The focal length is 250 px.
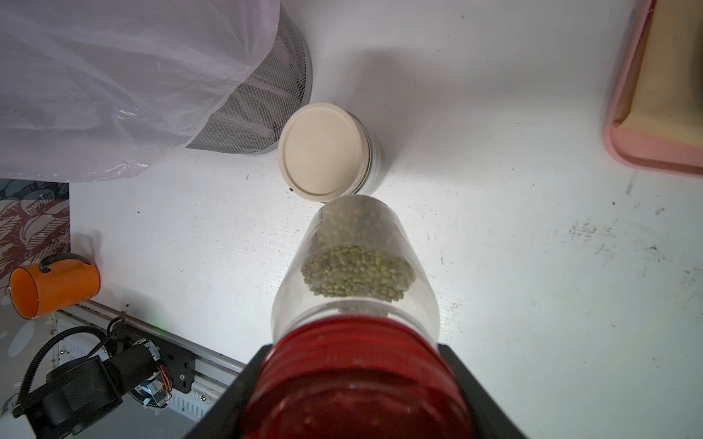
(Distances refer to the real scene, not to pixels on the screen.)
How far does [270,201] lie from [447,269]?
260 mm

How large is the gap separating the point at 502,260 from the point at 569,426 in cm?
18.9

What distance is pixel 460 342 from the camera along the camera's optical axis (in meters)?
0.305

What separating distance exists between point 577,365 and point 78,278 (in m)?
0.786

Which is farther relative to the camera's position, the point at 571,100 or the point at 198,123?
the point at 571,100

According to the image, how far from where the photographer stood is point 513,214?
0.275 metres

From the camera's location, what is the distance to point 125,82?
5.14 inches

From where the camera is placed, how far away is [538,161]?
0.264 metres

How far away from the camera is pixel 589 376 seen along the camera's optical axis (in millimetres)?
268

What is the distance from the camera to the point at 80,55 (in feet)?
0.370

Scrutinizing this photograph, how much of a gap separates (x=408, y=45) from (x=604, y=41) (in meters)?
0.188

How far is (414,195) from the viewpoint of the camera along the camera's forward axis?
1.000ft

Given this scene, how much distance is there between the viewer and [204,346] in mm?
431

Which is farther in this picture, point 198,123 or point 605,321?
point 605,321

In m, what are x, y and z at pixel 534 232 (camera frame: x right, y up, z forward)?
(0.199, -0.016, 0.271)

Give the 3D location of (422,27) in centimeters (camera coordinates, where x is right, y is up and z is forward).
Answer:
(8.1, 20.5, 28.5)

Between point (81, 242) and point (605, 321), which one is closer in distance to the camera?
point (605, 321)

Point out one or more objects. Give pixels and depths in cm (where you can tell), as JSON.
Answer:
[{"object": "orange cup", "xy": [54, 285]}, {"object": "mung beans", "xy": [357, 275]}, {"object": "beige-lidded jar", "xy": [323, 152], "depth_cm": 21.3}]
